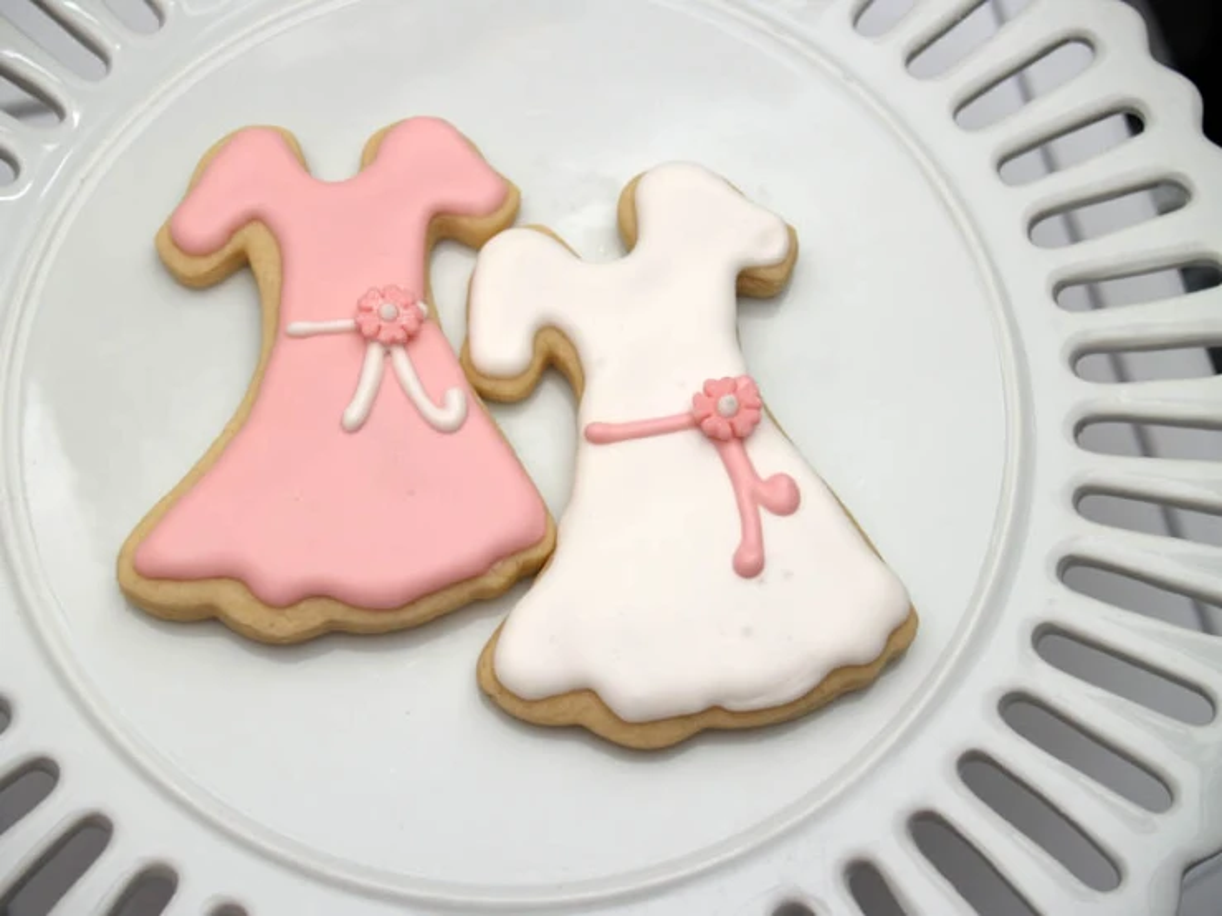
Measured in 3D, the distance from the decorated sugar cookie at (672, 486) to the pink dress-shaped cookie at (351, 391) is 0.059 m.
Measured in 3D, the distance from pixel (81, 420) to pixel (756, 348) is 0.122 m.
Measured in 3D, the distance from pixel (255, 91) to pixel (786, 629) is 0.150 m.
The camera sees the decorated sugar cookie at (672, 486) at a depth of 0.339 m.
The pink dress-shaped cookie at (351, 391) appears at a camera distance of 0.348 m.
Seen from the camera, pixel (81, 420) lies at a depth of 0.353 m.
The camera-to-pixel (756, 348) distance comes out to 0.365 m.
